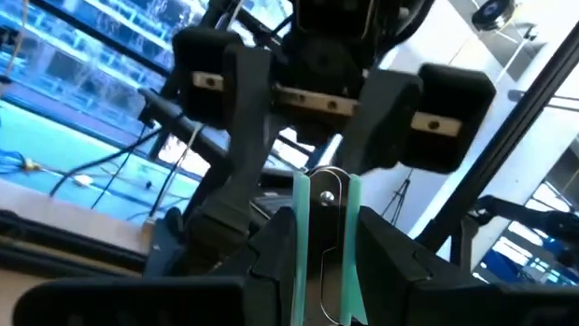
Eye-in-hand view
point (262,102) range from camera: 0.15 metres
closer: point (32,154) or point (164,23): point (32,154)
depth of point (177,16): 2.77 metres
